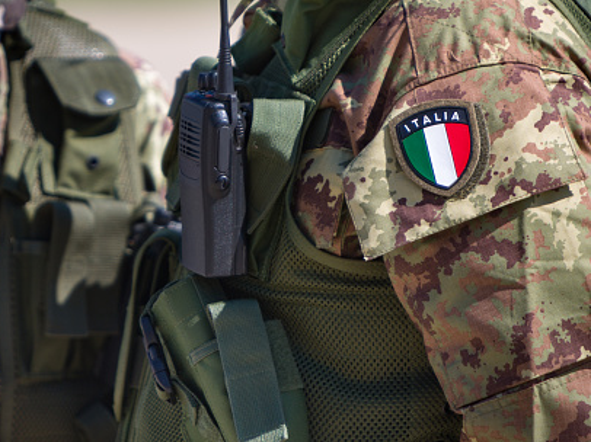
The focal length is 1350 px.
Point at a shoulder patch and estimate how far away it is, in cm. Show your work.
Pixel: (441, 146)
Edge pixels: (403, 112), (478, 178)
Size in pixels = √((478 − 403)² + (178 − 112)²) = 100 px
Real size ≈ 6.9 cm
Distance from the camera = focal length × real size ÷ size in pixels = 1350 × 6.9 ÷ 100 = 93.2 cm
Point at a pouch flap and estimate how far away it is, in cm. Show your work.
Pixel: (434, 213)
Edge pixels: (350, 207), (574, 151)
Size in pixels = √((574 − 350)² + (207 − 151)²) = 231 px
Real size ≈ 16.0 cm
Distance from the camera = focal length × real size ÷ size in pixels = 1350 × 16.0 ÷ 231 = 93.5 cm
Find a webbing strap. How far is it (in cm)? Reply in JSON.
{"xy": [249, 375], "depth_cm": 104.1}
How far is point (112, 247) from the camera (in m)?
1.48
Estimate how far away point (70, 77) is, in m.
1.51
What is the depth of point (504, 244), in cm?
92.4
